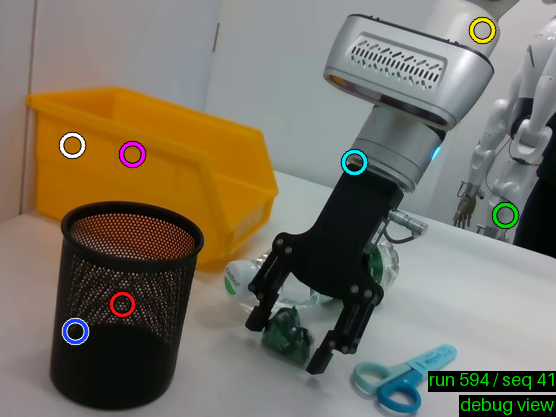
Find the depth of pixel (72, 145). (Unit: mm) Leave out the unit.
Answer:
488
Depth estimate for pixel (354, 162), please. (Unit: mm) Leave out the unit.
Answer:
370
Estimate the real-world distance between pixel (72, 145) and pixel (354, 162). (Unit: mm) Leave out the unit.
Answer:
269
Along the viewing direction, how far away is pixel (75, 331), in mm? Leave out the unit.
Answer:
307
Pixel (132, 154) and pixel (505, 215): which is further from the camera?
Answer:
pixel (505, 215)
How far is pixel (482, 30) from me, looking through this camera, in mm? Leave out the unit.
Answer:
343
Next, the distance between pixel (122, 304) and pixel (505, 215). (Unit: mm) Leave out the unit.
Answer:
1769
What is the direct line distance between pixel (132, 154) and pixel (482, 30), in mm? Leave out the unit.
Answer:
296
